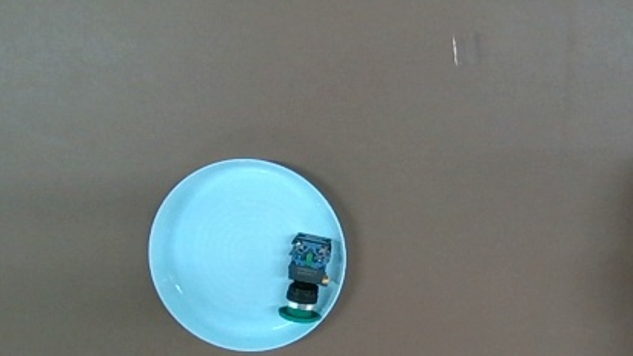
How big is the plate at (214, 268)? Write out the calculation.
Actual span ≈ 18.5 cm
Edges: (148, 255), (347, 255)
Span in pixels = 347 - 148 = 199 px
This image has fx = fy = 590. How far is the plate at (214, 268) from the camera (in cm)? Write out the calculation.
Depth = focal length · actual span / span in pixels = 590 · 18.5 / 199 = 54.8 cm
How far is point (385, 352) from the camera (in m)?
0.580
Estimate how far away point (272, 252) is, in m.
0.566
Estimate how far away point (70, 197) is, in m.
0.561
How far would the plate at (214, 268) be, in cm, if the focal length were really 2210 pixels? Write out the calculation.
Depth = focal length · actual span / span in pixels = 2210 · 18.5 / 199 = 205.5 cm
